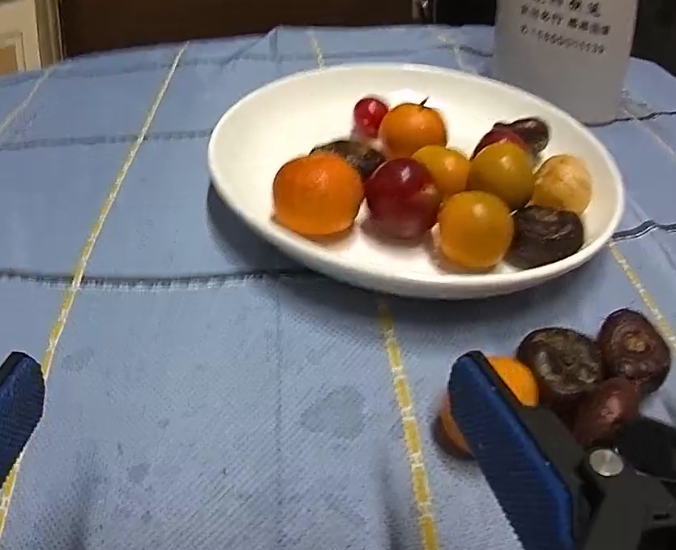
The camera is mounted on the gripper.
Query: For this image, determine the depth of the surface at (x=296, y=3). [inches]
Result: 40.2 inches
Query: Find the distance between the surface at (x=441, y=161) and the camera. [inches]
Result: 10.6 inches
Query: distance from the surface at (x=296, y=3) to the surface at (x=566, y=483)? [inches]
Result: 45.5 inches
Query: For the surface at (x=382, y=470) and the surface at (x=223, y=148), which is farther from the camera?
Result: the surface at (x=223, y=148)
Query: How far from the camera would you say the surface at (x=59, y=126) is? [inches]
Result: 15.0 inches
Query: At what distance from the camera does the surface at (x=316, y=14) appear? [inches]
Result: 41.2 inches
